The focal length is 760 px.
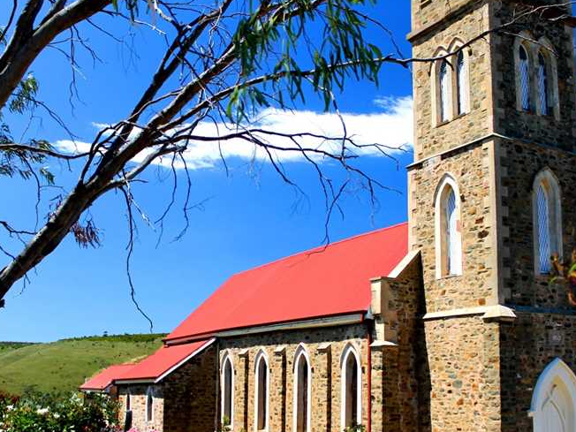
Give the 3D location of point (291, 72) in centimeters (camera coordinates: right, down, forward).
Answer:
(3, -123, 649)

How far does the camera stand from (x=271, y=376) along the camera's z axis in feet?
88.3

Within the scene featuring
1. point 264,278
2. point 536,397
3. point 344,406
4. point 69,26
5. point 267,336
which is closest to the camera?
point 69,26

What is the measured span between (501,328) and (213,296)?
22606 millimetres

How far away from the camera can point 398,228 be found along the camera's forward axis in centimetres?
2626

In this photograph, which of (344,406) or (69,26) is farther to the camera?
(344,406)

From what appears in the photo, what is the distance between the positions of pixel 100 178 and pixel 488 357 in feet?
45.3

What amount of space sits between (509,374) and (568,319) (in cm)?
271

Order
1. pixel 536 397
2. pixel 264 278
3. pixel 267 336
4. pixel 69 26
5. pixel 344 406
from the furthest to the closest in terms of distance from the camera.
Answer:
pixel 264 278 → pixel 267 336 → pixel 344 406 → pixel 536 397 → pixel 69 26

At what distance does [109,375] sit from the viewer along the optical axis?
3869cm

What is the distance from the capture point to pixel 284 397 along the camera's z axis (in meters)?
25.9

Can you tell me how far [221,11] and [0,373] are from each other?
235 ft

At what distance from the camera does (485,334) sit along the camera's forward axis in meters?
18.7

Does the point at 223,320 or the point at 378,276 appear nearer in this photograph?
the point at 378,276

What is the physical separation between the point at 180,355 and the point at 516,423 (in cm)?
1694

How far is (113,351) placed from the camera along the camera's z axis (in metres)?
79.9

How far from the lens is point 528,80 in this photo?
20.9m

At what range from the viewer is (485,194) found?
769 inches

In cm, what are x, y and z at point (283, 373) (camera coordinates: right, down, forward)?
(-17, 542, 2604)

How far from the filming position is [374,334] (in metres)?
21.3

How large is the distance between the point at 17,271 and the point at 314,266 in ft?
75.7

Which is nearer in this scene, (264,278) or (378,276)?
(378,276)

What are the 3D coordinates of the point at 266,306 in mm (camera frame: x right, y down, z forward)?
(-835, 3482, 29199)
